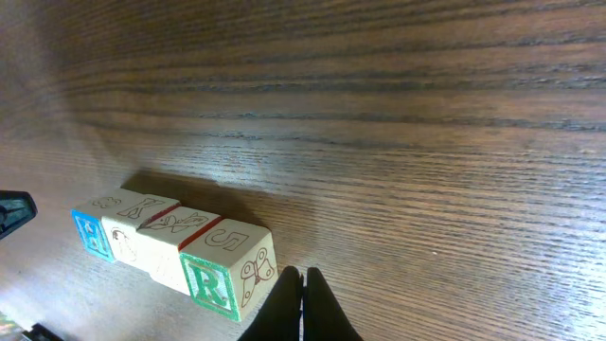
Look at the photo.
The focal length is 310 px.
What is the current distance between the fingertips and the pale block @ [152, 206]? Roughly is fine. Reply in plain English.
The separation between the fingertips and the pale block @ [152, 206] measures 11 centimeters.

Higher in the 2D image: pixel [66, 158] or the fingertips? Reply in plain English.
In the 2D image, pixel [66, 158] appears higher than the fingertips.

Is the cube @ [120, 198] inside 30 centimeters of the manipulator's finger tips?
Yes.

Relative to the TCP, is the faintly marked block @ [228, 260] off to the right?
No.

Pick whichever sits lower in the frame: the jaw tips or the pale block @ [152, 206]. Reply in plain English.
In the frame, the jaw tips appear lower than the pale block @ [152, 206].

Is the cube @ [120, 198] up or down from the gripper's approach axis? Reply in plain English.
In the tool frame, pointing straight at the cube @ [120, 198] requires the gripper to move down.

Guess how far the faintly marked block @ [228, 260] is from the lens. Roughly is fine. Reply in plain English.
The depth of the faintly marked block @ [228, 260] is 13 centimeters.

